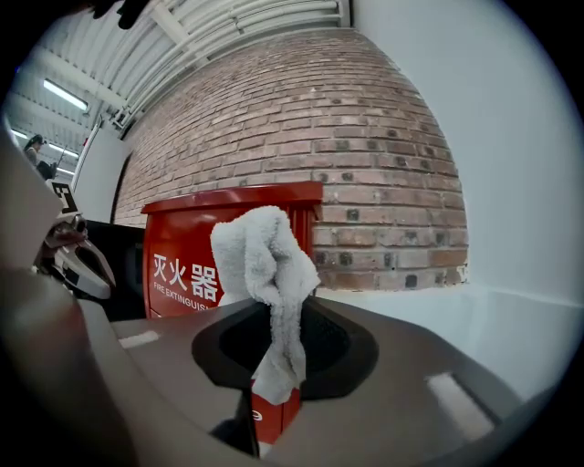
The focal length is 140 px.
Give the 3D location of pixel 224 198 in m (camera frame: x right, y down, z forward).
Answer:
(-0.076, -0.036, 0.150)

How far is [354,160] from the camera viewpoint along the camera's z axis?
1.273 ft

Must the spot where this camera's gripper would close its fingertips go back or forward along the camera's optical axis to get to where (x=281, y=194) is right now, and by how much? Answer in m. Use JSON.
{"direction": "forward", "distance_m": 0.028}

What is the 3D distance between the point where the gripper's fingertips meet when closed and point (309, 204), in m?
0.085

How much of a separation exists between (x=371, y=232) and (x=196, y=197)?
1.338 ft

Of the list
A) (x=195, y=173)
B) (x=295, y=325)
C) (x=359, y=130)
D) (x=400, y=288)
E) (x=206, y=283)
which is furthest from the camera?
(x=195, y=173)

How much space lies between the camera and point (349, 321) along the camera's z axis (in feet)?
0.194

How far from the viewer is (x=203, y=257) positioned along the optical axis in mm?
157

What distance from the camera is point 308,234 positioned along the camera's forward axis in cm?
13.9

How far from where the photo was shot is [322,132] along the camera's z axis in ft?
1.390

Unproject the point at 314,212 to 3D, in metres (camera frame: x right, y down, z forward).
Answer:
(0.026, -0.018, 0.148)

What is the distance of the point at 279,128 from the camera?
18.42 inches

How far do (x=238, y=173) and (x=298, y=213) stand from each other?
1.453 feet

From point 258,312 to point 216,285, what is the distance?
0.336 ft

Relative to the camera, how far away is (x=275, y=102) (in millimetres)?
494

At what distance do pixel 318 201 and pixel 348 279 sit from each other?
31.5 cm

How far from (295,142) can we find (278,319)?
516 mm

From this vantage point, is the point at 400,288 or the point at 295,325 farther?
the point at 400,288

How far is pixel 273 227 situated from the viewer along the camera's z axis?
0.274 feet

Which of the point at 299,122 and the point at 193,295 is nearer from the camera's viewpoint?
the point at 193,295

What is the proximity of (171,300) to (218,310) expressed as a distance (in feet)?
0.643

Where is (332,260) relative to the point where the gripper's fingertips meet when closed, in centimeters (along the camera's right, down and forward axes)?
(12.6, 3.4, 26.7)

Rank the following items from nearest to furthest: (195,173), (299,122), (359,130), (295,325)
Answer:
1. (295,325)
2. (359,130)
3. (299,122)
4. (195,173)

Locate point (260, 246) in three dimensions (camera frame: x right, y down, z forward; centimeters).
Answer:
(-1.8, 1.0, 8.1)

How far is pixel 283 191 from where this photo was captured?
0.442 feet

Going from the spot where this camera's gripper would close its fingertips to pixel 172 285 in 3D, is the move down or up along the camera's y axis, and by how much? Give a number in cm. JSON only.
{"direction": "down", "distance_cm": 3.6}

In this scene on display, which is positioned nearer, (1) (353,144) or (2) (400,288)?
(2) (400,288)
